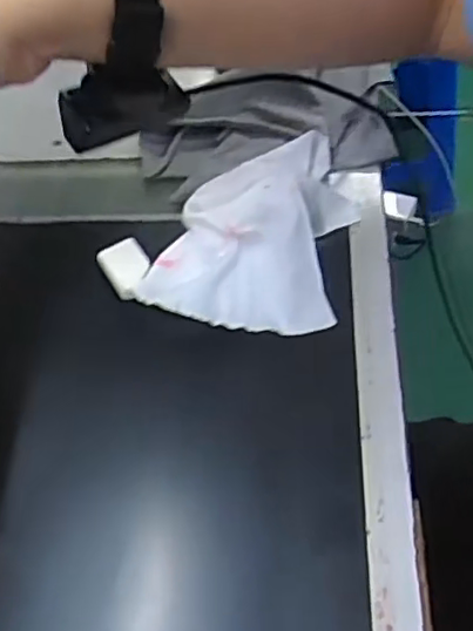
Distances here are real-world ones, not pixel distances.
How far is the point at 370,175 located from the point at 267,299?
0.138 meters

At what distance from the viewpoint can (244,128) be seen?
0.520 m

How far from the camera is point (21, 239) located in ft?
1.571

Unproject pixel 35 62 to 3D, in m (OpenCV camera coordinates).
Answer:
(-0.101, -0.128, 0.349)

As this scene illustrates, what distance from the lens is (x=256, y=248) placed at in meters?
0.416

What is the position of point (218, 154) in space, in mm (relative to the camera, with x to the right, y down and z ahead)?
(-12, -120, 509)

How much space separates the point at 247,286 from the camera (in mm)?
416

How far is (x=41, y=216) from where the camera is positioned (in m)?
0.490

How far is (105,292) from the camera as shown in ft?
1.476

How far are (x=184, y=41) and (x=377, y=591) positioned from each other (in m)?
0.286

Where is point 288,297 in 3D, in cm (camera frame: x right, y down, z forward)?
(3.1, -1.2, 41.3)

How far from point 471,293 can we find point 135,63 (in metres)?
1.238

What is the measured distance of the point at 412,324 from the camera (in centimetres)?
110.2

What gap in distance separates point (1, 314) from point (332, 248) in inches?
8.43

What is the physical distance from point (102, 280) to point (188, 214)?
72 millimetres

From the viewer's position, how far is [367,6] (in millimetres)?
386

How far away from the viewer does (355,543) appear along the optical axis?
0.335 m
